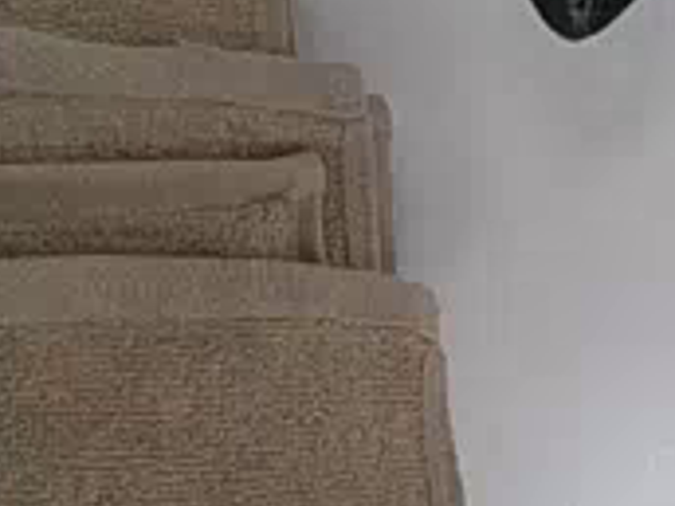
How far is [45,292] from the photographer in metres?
0.200

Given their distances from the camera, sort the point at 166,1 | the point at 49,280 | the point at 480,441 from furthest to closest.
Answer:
1. the point at 480,441
2. the point at 166,1
3. the point at 49,280

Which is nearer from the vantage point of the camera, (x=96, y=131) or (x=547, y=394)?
(x=96, y=131)

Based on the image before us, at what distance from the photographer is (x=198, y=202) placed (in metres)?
0.228

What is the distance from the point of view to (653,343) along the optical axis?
30.6 cm

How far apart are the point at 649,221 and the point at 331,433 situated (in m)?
0.152

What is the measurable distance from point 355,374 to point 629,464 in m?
0.118

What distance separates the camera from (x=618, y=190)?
308 mm

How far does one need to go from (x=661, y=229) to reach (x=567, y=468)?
0.309 ft

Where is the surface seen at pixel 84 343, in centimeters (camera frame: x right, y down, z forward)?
(-6.2, 2.2, 20.6)

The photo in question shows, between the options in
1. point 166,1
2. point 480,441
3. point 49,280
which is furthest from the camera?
point 480,441

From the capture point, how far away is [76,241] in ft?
0.703

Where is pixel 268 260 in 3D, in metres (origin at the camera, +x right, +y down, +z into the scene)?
(-0.019, 0.002, 0.231)

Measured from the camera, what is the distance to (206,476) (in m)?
0.218

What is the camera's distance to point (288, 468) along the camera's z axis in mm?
227

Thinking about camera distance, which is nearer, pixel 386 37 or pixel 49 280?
pixel 49 280

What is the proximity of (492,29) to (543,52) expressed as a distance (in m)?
0.021

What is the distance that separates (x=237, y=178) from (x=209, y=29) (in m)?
0.045

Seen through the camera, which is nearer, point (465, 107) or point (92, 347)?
point (92, 347)

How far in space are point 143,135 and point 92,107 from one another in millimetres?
15

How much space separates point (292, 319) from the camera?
0.230 m

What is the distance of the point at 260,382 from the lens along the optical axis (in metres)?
0.226

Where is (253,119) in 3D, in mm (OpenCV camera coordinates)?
(-24, -37, 238)
